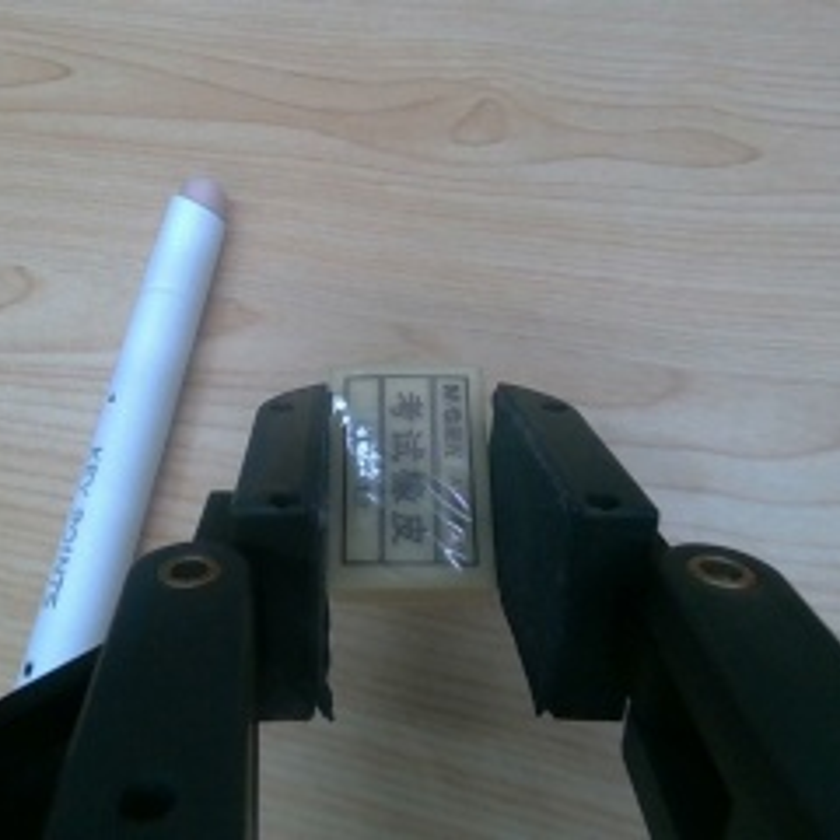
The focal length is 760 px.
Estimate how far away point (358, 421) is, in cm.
11.2
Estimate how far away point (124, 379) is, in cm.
13.9
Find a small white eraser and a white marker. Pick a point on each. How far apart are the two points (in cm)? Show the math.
Small white eraser: at (411, 477), depth: about 10.7 cm
White marker: at (120, 463), depth: about 13.2 cm
Offset across the image: about 4.8 cm
Depth offset = 13.2 - 10.7 = 2.5 cm
Total distance = sqrt(offset across the image^2 + depth offset^2) = sqrt(4.8^2 + 2.5^2) = 5.4 cm
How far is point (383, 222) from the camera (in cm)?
16.2
